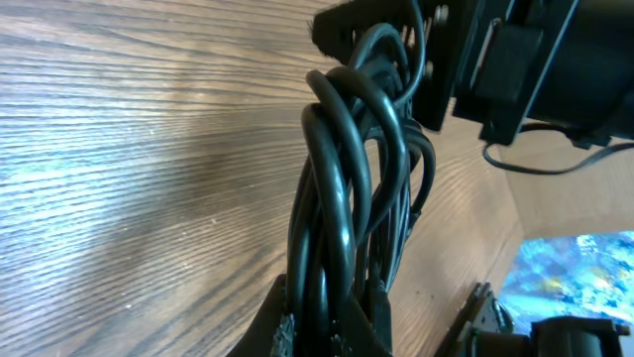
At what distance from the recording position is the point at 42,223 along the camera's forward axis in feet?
0.506

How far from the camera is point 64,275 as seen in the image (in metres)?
0.156

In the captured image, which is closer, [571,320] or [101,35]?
[101,35]

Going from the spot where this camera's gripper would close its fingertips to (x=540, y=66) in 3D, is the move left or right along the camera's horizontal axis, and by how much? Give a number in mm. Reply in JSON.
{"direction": "right", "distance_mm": 82}

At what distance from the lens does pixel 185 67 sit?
0.230m

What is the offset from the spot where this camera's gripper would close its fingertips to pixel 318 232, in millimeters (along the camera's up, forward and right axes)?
(21, -16, 1)

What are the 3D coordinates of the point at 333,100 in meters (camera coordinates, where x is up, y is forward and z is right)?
(0.019, 0.078, 0.004)

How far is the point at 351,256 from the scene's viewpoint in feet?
0.246

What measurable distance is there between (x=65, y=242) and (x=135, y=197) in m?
0.040

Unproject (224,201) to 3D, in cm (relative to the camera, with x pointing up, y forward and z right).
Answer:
(-1.6, 22.8, -6.6)

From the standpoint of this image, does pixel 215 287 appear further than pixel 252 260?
No

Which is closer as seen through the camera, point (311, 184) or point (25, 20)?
point (311, 184)

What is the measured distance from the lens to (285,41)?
1.042 feet

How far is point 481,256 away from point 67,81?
24.41 inches

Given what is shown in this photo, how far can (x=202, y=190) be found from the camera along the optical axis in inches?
8.59

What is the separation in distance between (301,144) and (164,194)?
0.135 metres

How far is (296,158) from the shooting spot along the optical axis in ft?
0.955

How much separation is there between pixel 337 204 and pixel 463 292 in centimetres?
49.4

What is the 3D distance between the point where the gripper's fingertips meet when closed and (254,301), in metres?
0.149

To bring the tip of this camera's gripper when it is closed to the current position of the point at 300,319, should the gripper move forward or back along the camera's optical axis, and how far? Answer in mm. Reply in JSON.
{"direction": "back", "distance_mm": 18}

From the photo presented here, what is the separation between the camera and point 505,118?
0.127 m

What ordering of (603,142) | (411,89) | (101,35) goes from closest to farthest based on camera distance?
(411,89) < (603,142) < (101,35)

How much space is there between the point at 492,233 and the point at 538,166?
282mm

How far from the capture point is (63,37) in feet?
0.586

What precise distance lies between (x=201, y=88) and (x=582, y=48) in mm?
220

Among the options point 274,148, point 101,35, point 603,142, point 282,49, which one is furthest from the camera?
point 282,49

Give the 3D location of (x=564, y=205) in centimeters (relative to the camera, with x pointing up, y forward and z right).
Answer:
(-6.6, 79.2, 61.2)
